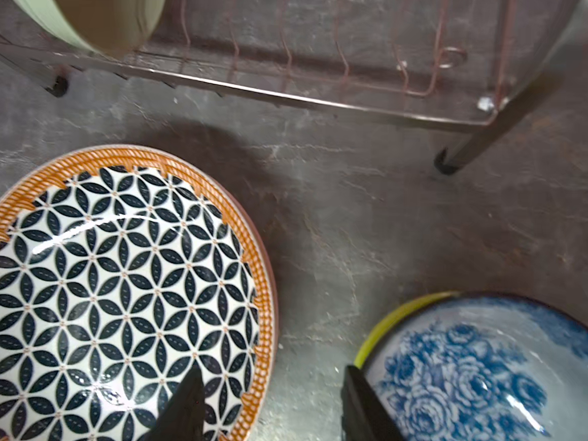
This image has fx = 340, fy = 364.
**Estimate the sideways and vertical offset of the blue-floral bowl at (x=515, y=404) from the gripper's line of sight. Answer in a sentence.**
Shift it 12.2 cm to the right and 7.3 cm down.

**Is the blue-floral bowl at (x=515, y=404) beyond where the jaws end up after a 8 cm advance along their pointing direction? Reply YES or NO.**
NO

